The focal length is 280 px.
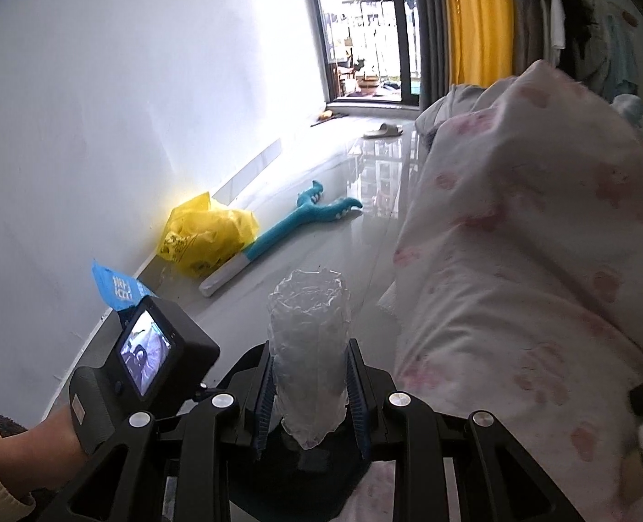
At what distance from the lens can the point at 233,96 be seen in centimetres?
105.9

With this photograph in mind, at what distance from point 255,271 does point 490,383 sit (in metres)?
0.800

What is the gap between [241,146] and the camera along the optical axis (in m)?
1.208

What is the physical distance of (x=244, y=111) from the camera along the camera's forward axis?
115.9 centimetres

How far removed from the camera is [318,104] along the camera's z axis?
1.883 metres

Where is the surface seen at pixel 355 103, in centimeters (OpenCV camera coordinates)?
(27.1, -123.5, 195.2)

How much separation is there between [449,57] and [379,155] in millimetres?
823

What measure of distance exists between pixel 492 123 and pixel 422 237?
0.511 feet

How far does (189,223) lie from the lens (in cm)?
84.3

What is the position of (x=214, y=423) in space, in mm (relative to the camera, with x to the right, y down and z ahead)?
(-29, 44, 64)

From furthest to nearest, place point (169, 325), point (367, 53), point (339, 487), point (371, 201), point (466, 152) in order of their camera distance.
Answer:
point (367, 53), point (371, 201), point (339, 487), point (466, 152), point (169, 325)

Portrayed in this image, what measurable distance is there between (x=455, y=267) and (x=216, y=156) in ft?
3.561

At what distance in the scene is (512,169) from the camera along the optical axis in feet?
0.662

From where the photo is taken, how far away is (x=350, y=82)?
2323 millimetres

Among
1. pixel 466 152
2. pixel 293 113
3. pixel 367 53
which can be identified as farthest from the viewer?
pixel 367 53

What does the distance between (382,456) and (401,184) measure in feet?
3.895

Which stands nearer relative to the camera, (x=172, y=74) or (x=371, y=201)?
(x=172, y=74)

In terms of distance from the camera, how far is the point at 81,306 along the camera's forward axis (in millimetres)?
609

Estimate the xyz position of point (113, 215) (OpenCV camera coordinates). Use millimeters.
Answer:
(-631, -149, 682)

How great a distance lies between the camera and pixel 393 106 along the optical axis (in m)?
1.818

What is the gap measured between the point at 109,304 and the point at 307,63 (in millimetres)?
1902

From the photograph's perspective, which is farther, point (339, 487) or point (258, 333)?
point (258, 333)

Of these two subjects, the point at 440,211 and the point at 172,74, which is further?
the point at 172,74
